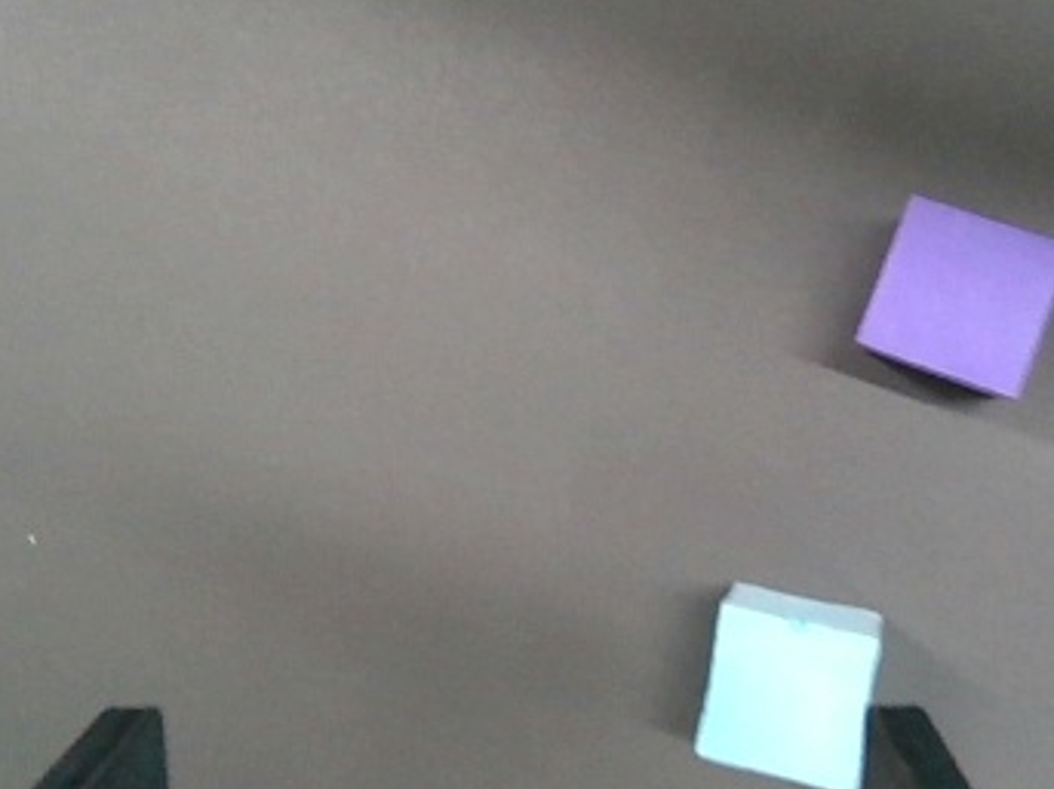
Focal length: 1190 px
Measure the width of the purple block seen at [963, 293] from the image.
6.5 cm
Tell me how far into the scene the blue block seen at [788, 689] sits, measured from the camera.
45.2 cm
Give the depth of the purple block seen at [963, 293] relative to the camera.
44.7 cm
